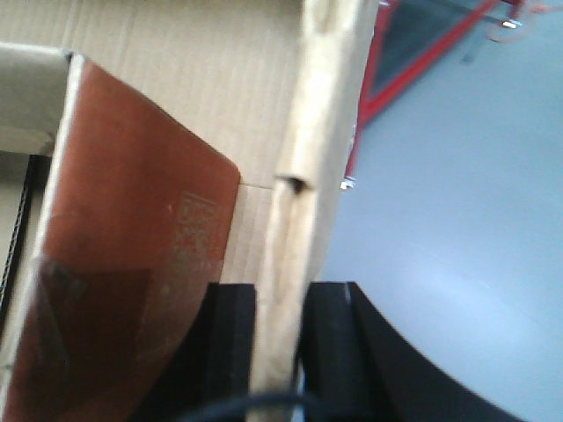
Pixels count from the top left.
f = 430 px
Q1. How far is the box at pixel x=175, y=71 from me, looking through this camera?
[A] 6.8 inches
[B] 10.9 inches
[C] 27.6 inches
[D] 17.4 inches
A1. [B]

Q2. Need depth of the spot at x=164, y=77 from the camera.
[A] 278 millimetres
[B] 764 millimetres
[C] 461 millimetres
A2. [A]

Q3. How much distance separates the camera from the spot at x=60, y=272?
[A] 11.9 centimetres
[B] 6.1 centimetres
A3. [A]

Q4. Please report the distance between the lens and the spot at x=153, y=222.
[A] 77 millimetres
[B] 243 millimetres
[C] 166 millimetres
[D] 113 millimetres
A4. [C]

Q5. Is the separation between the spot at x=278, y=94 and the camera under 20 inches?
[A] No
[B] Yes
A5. [B]

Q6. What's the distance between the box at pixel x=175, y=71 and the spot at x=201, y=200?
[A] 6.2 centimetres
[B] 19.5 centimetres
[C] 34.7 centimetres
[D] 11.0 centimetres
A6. [D]

